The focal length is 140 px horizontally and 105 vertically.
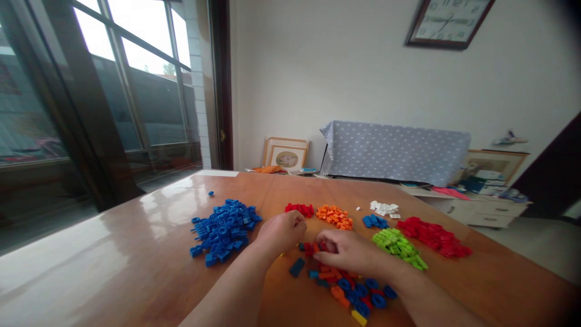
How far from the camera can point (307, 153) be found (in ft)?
5.425

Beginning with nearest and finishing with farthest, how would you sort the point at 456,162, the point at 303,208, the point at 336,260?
1. the point at 336,260
2. the point at 303,208
3. the point at 456,162

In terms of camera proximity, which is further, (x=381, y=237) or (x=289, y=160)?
(x=289, y=160)

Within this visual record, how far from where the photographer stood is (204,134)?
1398mm

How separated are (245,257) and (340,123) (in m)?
1.398

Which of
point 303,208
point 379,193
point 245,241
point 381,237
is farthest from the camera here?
point 379,193

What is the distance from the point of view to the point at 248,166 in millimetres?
1808

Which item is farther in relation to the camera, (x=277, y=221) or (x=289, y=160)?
(x=289, y=160)

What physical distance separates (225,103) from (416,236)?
157.2cm

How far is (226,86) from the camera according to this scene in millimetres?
1189

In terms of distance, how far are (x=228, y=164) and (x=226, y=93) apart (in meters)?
0.871

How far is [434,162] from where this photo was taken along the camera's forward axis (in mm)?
1529

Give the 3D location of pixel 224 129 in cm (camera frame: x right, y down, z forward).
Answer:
(-60.8, -46.4, 130.7)

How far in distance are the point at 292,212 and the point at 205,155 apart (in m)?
1.551

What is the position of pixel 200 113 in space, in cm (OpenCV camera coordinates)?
(-81.9, -64.5, 129.9)

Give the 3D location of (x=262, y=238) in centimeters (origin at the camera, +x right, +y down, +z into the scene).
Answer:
(-5.4, 17.3, 26.6)

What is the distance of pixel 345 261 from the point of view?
0.806 feet

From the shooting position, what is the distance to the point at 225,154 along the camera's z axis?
1490 millimetres

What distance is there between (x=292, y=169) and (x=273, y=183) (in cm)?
88.1

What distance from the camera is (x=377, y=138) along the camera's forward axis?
4.556ft

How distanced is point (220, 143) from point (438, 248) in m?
1.582

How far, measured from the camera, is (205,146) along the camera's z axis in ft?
4.833

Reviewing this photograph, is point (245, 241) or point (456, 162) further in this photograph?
point (456, 162)
